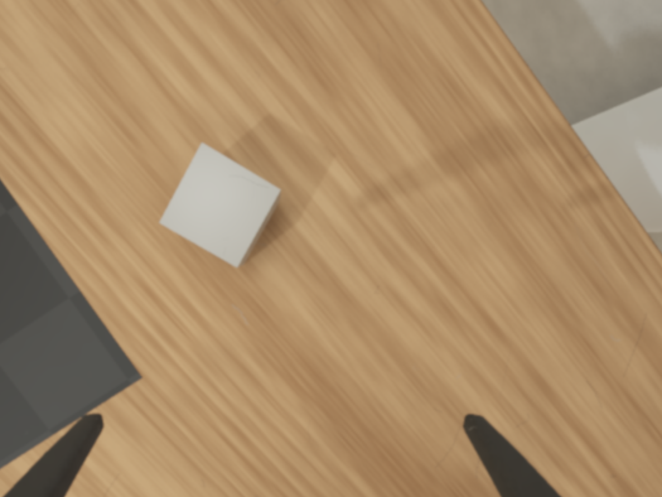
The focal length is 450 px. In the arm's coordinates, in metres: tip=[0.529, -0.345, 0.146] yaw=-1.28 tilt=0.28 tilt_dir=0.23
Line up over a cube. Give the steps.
Cube: at (221, 206)
Spot straight below the gripper: (280, 336)
Error right in the image ≈ -0.022 m
Error up in the image ≈ 0.056 m
Image right, in the arm's axes = (cos(yaw), sin(yaw)) = (cos(-1.28), sin(-1.28)) = (0.287, -0.958)
Image up, in the arm's axes = (-sin(yaw), cos(yaw)) = (0.958, 0.287)
Move = error right · image right + error up · image up = -0.022 · (0.287, -0.958) + 0.056 · (0.958, 0.287) = (0.047, 0.037) m
Target = tip + move = (0.529, -0.345) + (0.047, 0.037) = (0.576, -0.308) m
Distance to move = √(0.047² + 0.037²) = 0.060 m
Lined up before moving (within 0.02 m)? 0.060 ≥ 0.02, so no
